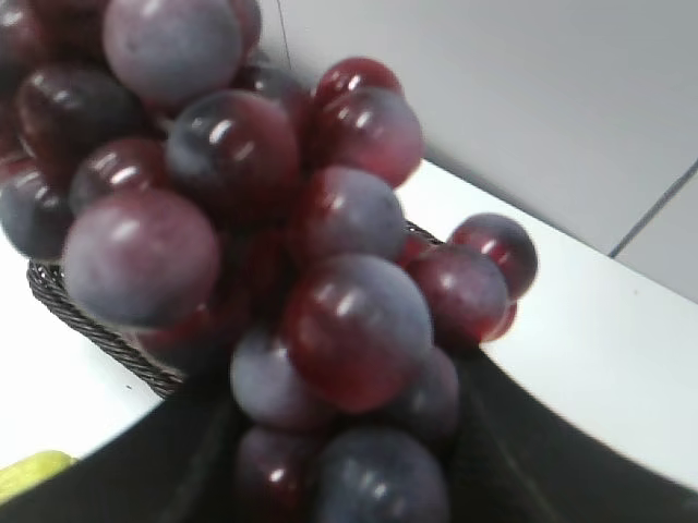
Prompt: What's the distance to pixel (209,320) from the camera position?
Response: Roughly 8.9 cm.

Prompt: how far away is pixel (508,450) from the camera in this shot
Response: Roughly 6.8 cm.

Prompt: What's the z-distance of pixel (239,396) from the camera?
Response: Roughly 8.3 cm.

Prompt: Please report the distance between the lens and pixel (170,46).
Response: Roughly 8.2 cm.

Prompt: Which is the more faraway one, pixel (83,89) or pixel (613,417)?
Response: Pixel (613,417).

